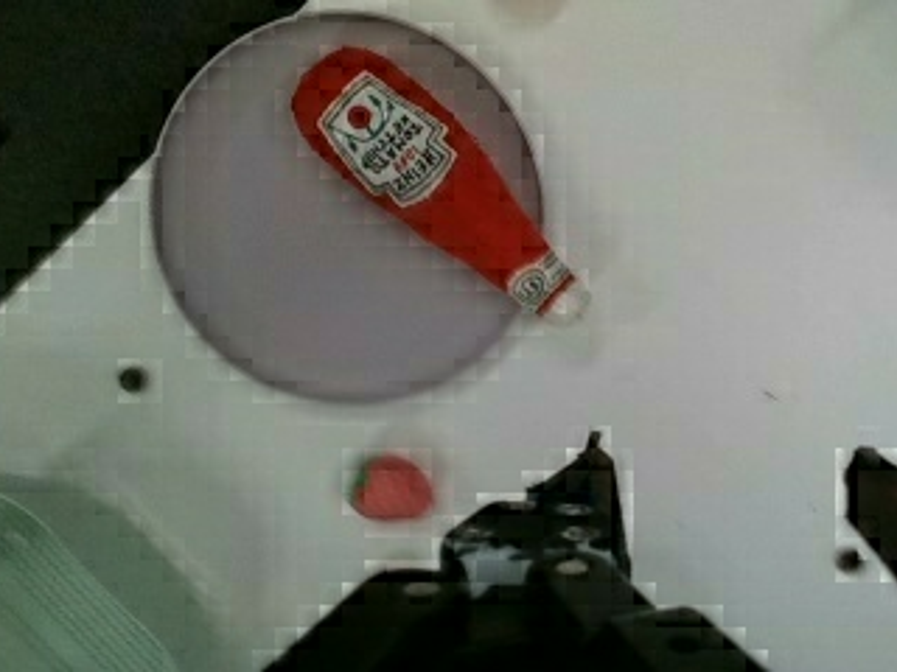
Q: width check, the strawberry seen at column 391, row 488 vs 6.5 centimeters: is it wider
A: No
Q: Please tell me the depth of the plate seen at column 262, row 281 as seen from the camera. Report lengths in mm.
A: 542 millimeters
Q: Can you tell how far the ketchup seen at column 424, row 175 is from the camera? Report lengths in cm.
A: 50.4 centimeters
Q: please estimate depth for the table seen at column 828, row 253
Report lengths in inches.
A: 22.3 inches
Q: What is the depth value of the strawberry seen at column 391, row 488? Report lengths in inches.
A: 21.2 inches
